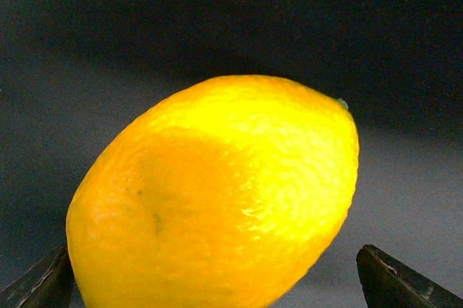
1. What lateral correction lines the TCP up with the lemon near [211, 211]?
left: 0.1 inches
